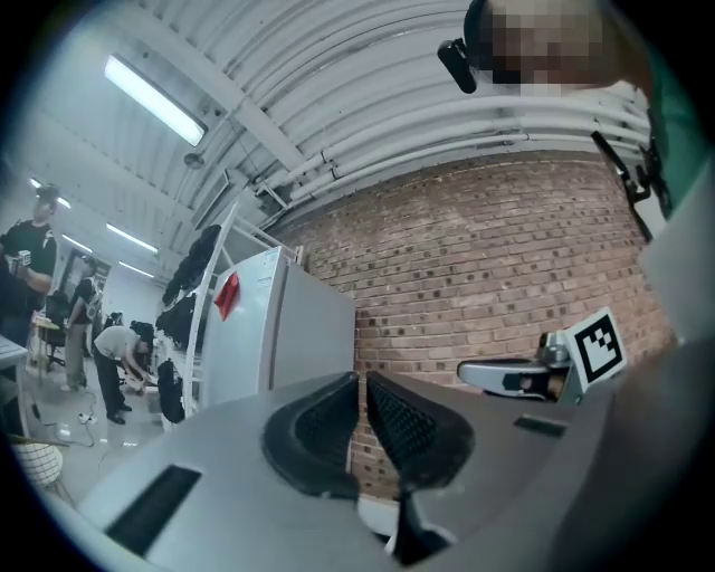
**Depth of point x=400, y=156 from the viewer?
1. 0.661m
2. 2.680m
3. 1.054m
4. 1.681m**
3.

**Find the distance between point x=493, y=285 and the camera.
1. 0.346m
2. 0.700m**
2.

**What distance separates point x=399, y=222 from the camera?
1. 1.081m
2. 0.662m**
1.

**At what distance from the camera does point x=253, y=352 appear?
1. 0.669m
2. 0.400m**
2.

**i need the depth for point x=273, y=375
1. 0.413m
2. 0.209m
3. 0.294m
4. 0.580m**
1.

